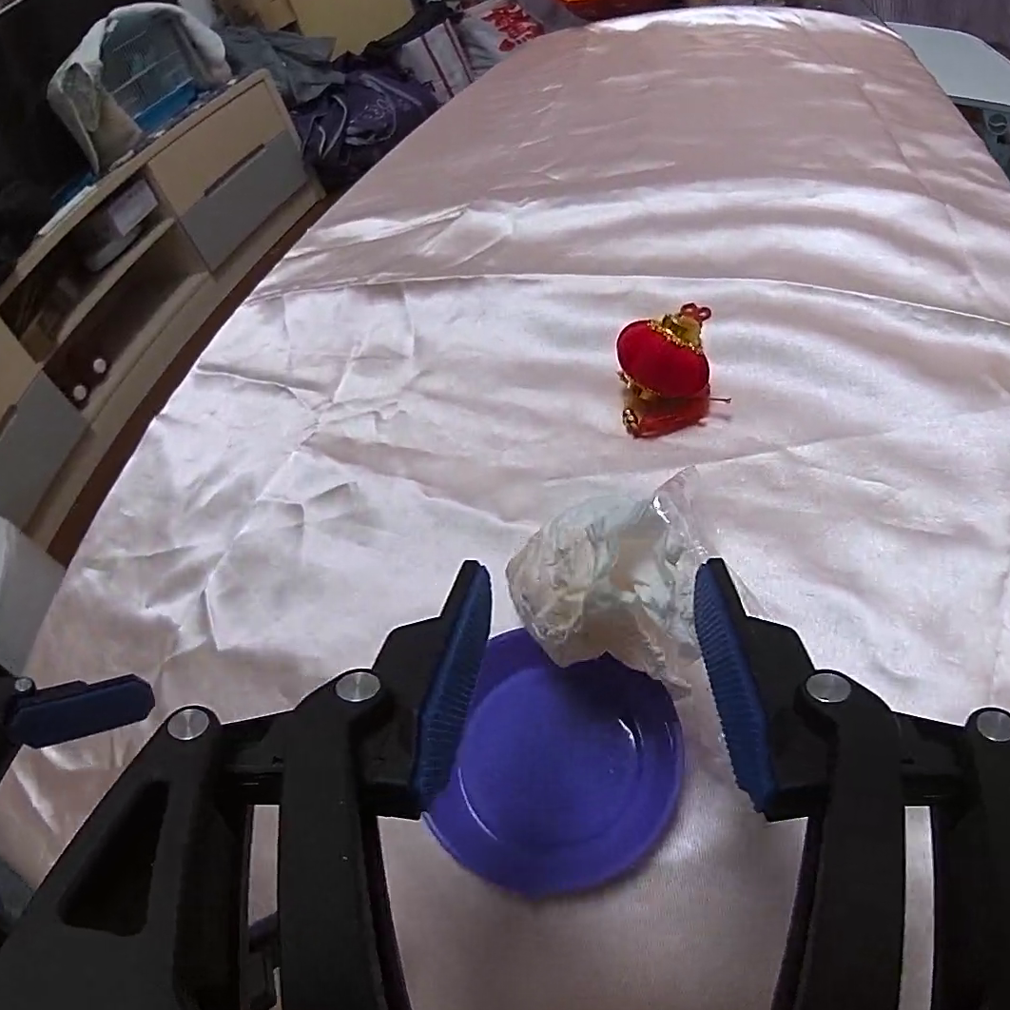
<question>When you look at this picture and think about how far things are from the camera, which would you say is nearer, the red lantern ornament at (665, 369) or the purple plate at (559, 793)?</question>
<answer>The purple plate</answer>
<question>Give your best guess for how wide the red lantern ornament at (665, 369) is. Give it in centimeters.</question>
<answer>3.2 cm</answer>
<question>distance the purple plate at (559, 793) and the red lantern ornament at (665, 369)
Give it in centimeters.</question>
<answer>14.6 cm</answer>
